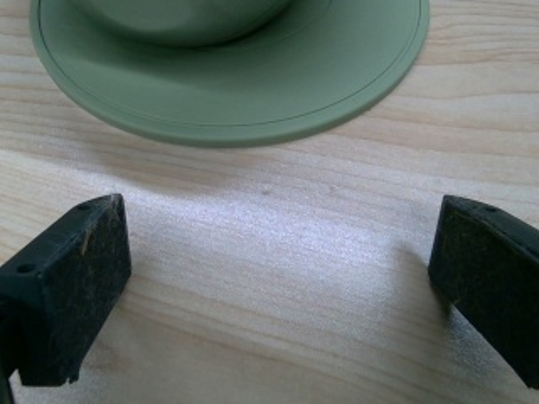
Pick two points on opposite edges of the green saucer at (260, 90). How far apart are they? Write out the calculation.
Real span: about 12.7 cm
Edges: (49, 73), (405, 73)
Apparent span = 405 - 49 = 356 px
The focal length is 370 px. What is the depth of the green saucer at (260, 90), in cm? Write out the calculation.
Depth = focal length * real span / apparent span = 370 * 12.7 / 356 = 13.2 cm
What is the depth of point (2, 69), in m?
0.135
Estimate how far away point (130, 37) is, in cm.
13.0
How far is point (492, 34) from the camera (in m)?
0.144
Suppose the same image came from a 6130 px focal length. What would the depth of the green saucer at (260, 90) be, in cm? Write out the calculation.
Depth = focal length * real span / apparent span = 6130 * 12.7 / 356 = 218.7 cm
